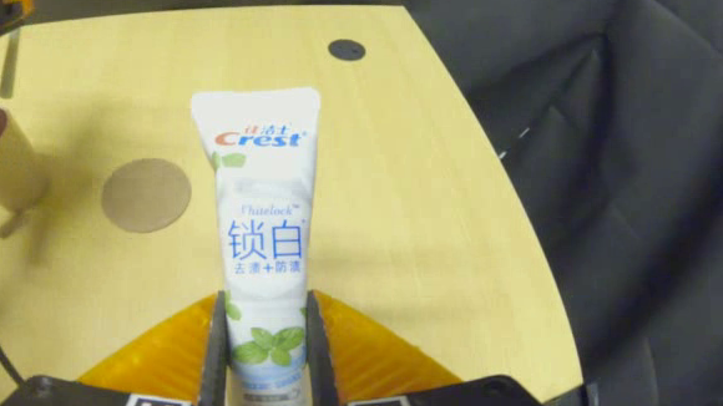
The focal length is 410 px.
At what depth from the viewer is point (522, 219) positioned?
40.7 centimetres

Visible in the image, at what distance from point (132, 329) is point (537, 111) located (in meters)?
0.829

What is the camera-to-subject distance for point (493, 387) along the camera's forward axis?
0.274 ft

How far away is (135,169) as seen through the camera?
0.358 metres

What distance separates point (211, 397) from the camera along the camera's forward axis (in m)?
0.084

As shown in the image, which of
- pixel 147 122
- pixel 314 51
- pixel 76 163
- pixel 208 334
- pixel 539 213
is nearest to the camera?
pixel 208 334

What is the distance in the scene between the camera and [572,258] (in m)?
0.777

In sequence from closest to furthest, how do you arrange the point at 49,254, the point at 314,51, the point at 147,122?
the point at 49,254 → the point at 147,122 → the point at 314,51

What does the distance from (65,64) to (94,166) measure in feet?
0.783

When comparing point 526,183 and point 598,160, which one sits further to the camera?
point 526,183

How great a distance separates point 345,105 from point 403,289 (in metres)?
0.253

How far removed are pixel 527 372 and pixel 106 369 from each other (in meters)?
0.345

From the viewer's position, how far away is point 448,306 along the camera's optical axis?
1.124ft

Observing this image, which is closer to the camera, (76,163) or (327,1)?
(76,163)

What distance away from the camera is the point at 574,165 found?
29.20 inches

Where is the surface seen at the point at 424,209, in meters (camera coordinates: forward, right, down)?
(0.397, 0.063, 0.009)

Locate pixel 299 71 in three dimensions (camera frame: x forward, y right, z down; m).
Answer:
(0.485, -0.077, -0.191)

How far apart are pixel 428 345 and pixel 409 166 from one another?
0.210m

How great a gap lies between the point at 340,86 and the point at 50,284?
41.5 centimetres

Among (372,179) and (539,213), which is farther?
(539,213)

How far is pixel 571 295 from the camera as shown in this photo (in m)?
0.776

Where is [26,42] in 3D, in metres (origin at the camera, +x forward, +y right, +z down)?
(0.434, -0.546, -0.275)

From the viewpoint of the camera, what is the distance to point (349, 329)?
0.126 metres
